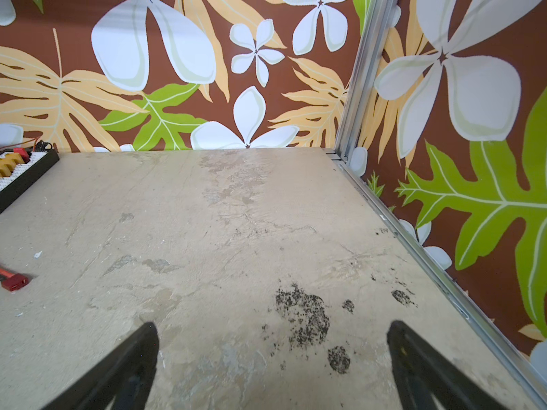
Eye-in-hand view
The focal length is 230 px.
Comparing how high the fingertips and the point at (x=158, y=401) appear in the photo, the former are higher.
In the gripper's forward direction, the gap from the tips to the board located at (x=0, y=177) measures 225 mm.
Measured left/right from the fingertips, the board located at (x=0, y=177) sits 349 mm to the left.
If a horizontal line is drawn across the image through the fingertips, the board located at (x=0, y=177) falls above it.
